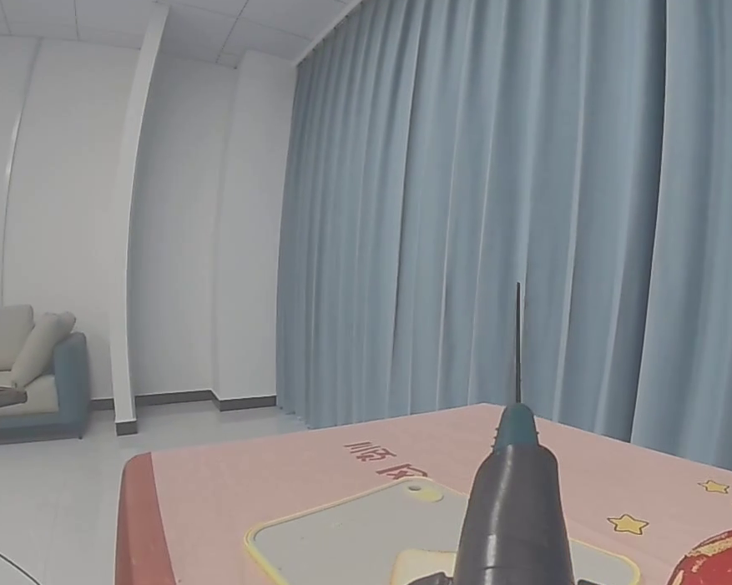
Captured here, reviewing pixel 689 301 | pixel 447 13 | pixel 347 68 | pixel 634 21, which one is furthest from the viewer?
pixel 347 68

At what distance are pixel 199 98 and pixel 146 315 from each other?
1821mm

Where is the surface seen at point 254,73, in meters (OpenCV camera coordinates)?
(-1.009, -1.825, 3.645)

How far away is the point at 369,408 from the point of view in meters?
2.224

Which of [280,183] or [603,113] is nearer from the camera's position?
[603,113]

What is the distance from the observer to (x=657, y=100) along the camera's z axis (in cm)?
94.7

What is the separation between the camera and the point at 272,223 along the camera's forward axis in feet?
12.113

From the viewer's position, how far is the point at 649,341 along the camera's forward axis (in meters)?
0.883

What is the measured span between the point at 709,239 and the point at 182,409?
11.972 feet

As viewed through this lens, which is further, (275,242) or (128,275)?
(275,242)

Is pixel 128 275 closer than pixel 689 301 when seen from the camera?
No

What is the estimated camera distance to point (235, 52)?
11.990ft

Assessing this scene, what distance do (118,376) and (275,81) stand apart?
257.1 centimetres

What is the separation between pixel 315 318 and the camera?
2.923 m

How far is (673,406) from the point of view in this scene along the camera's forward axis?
84.2cm

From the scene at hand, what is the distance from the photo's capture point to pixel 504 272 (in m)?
1.468

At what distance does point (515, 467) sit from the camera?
7.5 centimetres

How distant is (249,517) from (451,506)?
7.01 inches

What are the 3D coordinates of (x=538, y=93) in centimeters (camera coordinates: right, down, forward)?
(52.2, -67.7, 130.9)

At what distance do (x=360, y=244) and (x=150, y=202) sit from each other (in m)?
2.137

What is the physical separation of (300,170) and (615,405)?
9.487ft

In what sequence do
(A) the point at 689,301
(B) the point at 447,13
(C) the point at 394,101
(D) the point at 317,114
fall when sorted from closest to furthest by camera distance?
(A) the point at 689,301, (B) the point at 447,13, (C) the point at 394,101, (D) the point at 317,114

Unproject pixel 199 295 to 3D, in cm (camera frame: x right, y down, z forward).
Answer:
(-138.4, -0.2, 370.3)
